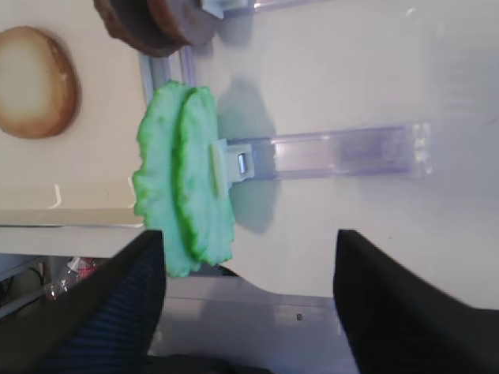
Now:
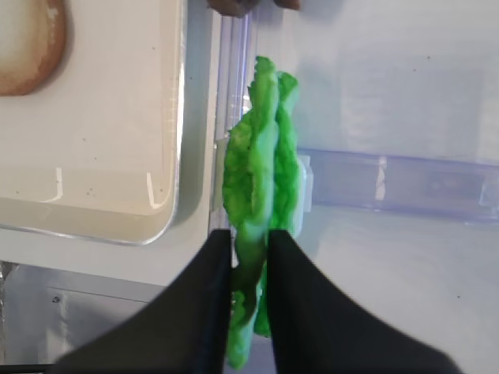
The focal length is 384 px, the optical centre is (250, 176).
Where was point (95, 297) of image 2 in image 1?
hidden
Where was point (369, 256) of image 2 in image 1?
[310, 214]
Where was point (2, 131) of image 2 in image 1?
[46, 163]
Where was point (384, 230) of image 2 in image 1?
[317, 192]
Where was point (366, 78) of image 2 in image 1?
[279, 80]
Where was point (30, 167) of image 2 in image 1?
[67, 186]
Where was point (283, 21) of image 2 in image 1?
[214, 52]
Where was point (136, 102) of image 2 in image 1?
[127, 127]
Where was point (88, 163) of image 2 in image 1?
[103, 176]
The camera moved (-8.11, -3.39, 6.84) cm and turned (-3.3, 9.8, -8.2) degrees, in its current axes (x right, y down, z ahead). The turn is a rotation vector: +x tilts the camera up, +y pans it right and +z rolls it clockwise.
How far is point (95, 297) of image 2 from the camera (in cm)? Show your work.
Match in image 1: hidden, so can't triangulate
Estimated depth: about 57.5 cm
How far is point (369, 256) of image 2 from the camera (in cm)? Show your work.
Match in image 1: (310, 214)
Lens distortion: small
Corrected for the turn = (310, 214) rotated by (3.3, -9.8, 8.2) degrees = (240, 195)
Parallax in x = 240 - 369 = -129 px
Pixels from centre = 240 - 250 = -10 px
Depth = (focal length * move right - pixels from centre * move ahead) / parallax = (384 * (-8.11) - (-10) * 6.84) / (-129) = (-3114.24 - (-68.4)) / (-129) = -3045.84 / (-129) = 23.6 cm
